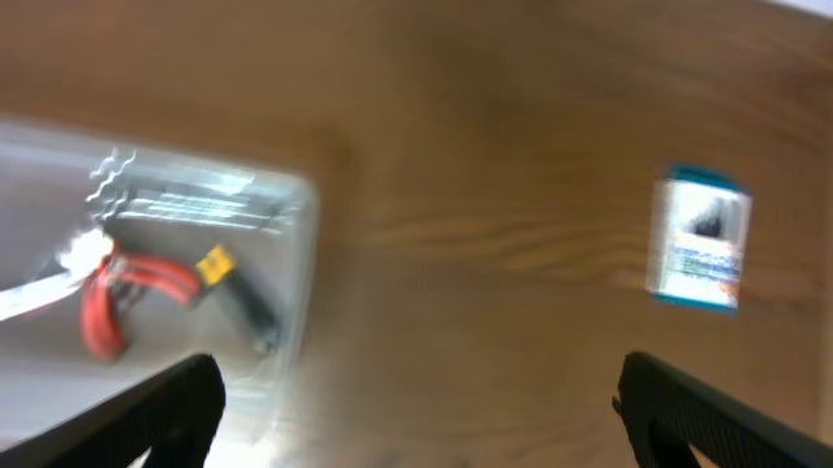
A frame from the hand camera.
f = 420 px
Operator: Relative to my gripper, is the pliers at (151, 272) on the left or the right?
Robot: Left, judging by the image.
Operator: Would the pliers at (151, 272) remain out ahead of the end effector after it moves 10 cm forward?
Robot: yes
